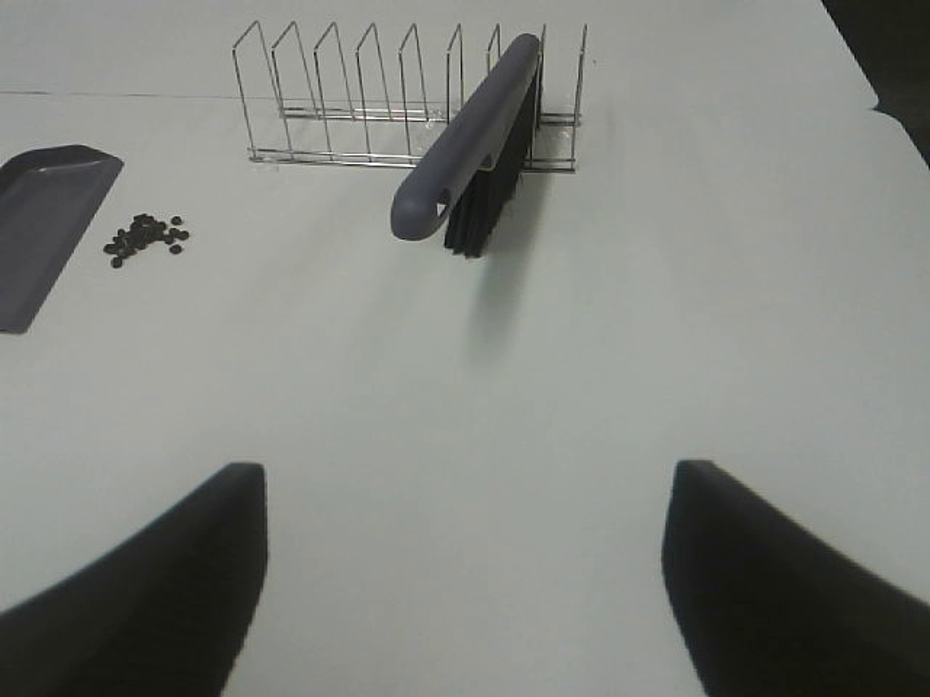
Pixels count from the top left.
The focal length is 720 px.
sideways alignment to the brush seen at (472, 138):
Right by 13mm.
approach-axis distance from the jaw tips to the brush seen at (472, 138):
375mm.
